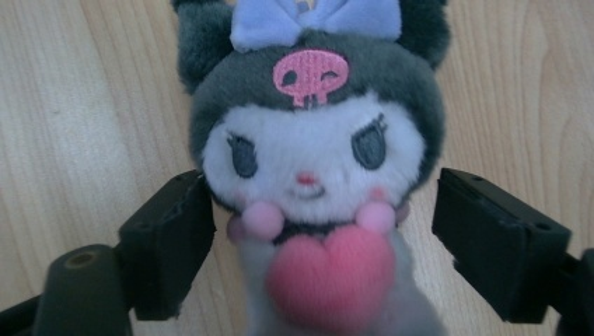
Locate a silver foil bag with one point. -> I can't spot any silver foil bag.
